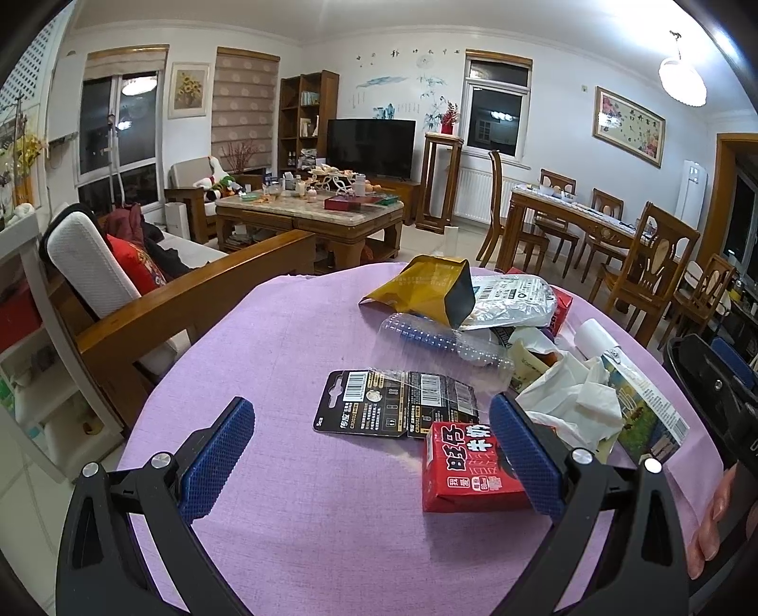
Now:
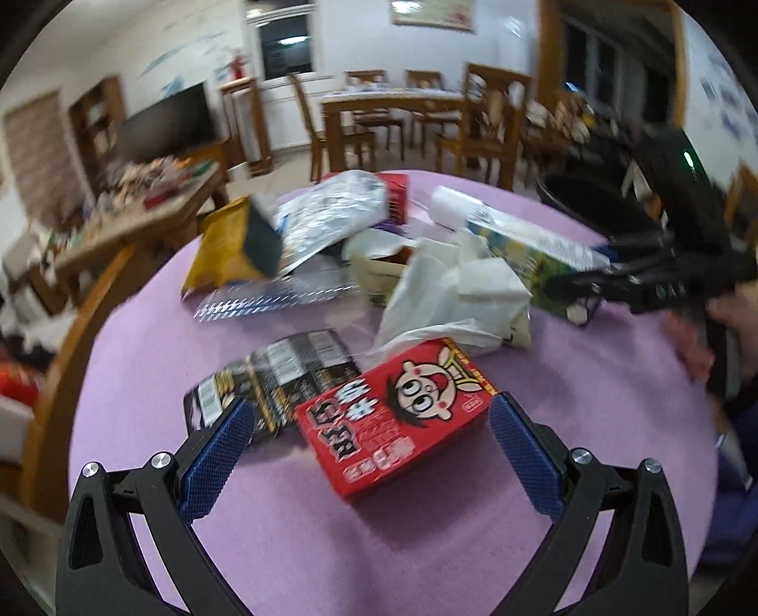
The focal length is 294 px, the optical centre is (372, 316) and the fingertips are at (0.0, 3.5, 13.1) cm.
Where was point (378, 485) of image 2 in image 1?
[459, 503]
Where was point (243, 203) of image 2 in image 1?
[461, 264]
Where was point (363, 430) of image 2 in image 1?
[473, 459]
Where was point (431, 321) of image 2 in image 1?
[550, 412]
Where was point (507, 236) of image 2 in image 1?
[625, 378]
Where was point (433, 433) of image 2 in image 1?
[516, 484]
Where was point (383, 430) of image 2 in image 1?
[486, 465]
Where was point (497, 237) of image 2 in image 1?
[618, 376]
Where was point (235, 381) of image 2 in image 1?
[385, 384]
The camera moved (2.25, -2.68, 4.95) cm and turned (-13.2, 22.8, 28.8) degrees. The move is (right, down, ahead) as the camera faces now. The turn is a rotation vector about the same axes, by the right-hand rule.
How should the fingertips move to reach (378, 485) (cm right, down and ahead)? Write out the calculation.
In image 1: (459, 503)
Lens distortion: large, but it mostly cancels out here
Without the rotation = (459, 503) rotated by (13.2, -22.8, -28.8) degrees = (392, 384)
Shift in y = 384 - 485 = -101 px
Pixels from centre = 384 - 316 = 68 px
Depth = (focal length * move down - pixels from centre * move ahead) / shift = (294 * (-2.68) - 68 * 4.95) / (-101) = (-787.92 - 336.6) / (-101) = -1124.52 / (-101) = 11.1 cm
Right of the camera ~ 0.2 cm
Down from the camera ~ 7.2 cm
From the fingertips = (right, down, depth) - fingertips = (0.2, 7.2, 11.1) - (0.0, 3.5, 13.1) = (0.2, 3.7, -2.0) cm
Would closing now pinch that exact spot? no
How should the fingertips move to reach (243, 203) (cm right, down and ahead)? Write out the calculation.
In image 1: (461, 264)
Lens distortion: too large to triangulate
Depth ~ 20.6 cm
Right of the camera ~ -10.4 cm
Down from the camera ~ -9.0 cm
From the fingertips = (right, down, depth) - fingertips = (-10.4, -9.0, 20.6) - (0.0, 3.5, 13.1) = (-10.4, -12.5, 7.5) cm
Would closing now pinch that exact spot? no
